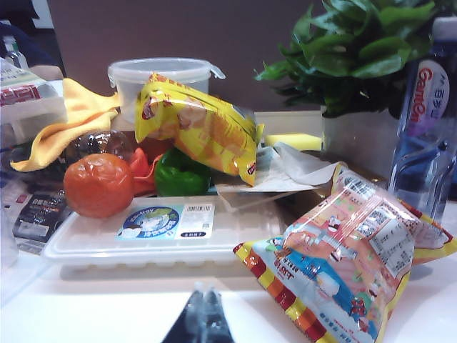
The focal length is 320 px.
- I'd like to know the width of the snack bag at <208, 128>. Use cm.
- Approximately 8.1 centimeters.
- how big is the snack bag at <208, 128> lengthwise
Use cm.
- About 15.5 centimeters, I think.
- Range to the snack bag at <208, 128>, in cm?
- The snack bag at <208, 128> sits about 39.5 centimeters away.
